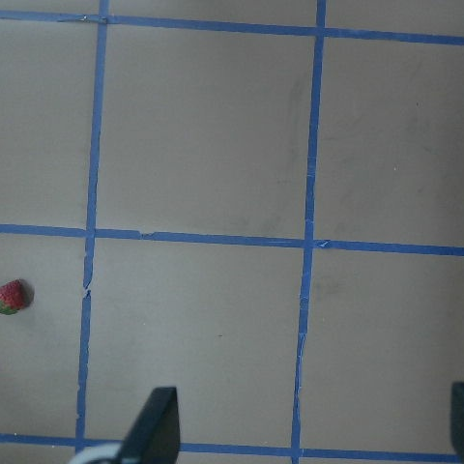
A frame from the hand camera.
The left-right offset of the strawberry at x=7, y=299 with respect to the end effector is 301 millimetres to the left.
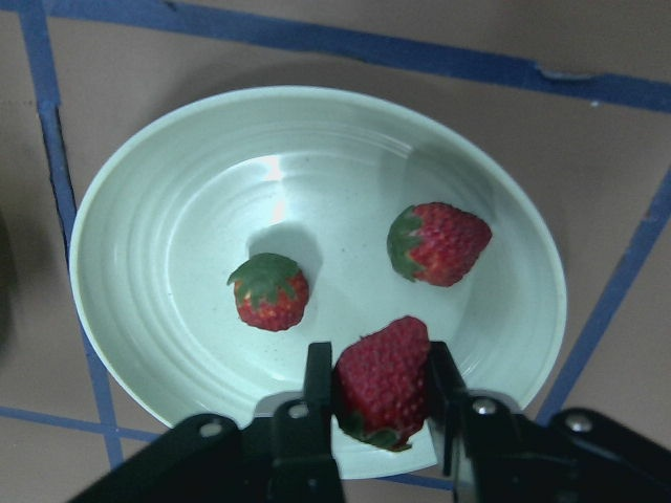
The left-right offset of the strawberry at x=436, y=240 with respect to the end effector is 20 millimetres to the right.
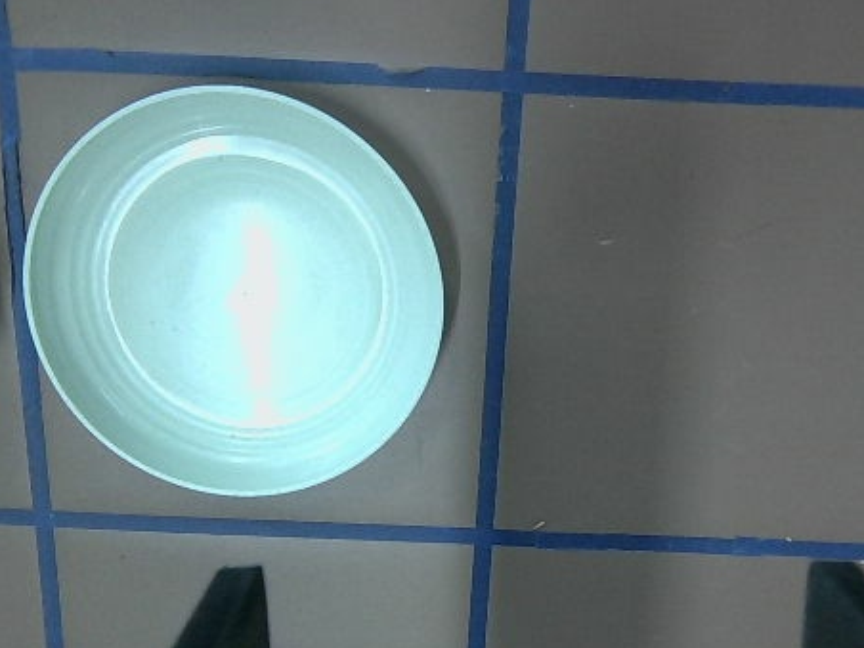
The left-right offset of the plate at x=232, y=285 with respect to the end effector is 136 millimetres to the left.
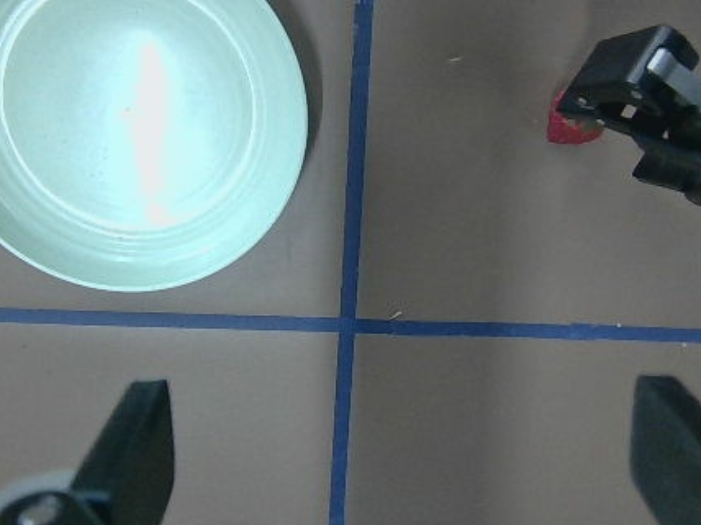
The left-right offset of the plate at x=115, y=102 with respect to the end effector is 143 millimetres to the left.
